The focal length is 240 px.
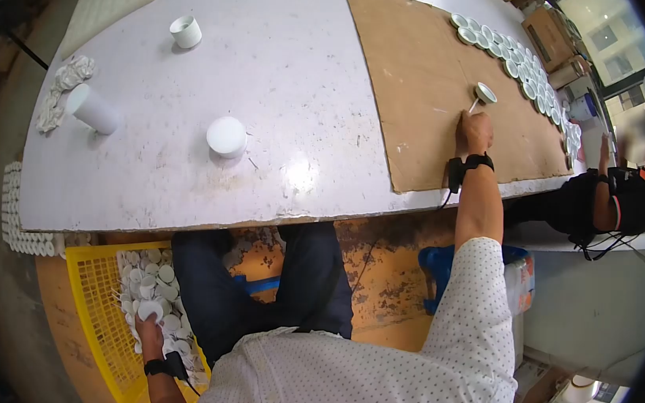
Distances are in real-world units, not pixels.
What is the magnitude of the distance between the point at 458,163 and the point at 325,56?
14.12 inches

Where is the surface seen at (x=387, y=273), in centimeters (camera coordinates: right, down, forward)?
(35.2, 38.5, 123.0)

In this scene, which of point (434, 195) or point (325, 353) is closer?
point (325, 353)

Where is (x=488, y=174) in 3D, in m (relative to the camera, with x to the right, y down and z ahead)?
(0.291, -0.044, 0.351)

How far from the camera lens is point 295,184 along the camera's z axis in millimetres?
410

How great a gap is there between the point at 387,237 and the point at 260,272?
2.175 ft

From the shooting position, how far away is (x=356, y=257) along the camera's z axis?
1186mm

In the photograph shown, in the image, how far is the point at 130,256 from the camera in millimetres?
846

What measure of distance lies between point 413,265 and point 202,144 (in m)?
1.233

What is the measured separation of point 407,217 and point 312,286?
2.961 feet

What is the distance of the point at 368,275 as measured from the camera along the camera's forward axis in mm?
1193

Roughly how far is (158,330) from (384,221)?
1.079 meters

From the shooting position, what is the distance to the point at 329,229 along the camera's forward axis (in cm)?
56.7

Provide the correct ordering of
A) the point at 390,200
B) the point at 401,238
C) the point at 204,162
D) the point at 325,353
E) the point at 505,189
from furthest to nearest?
the point at 401,238 > the point at 505,189 > the point at 390,200 > the point at 204,162 > the point at 325,353

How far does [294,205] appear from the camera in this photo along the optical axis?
0.408m

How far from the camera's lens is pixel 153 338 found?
1.219ft

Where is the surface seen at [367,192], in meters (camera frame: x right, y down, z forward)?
(0.082, -0.017, 0.434)

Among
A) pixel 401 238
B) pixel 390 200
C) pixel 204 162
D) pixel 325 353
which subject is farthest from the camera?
pixel 401 238

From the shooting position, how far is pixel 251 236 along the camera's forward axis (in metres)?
1.095

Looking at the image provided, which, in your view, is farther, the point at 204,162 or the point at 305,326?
the point at 305,326

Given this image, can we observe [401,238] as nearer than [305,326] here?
No

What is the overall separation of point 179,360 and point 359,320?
98.6 centimetres

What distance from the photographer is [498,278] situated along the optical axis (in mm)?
231
